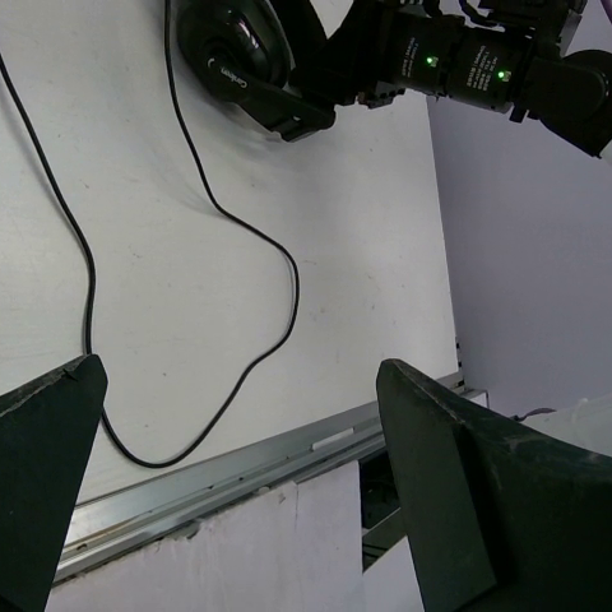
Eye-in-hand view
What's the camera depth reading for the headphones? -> 370 mm
